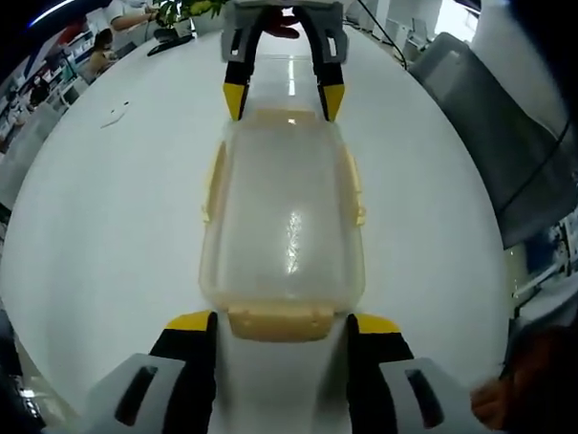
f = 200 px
Quick one: depth of the surface at (266, 362) (centimetres)?
About 10.7 cm from the camera.
The surface at (218, 119) — depth (centimetres)?
20.1 cm or so.
Is it the case that the surface at (405, 83) lies farther from the camera than the surface at (190, 280)? Reply YES or NO.
YES.
which of the surface at (307, 275) and the surface at (160, 89) does the camera see from farther away
The surface at (160, 89) is further.
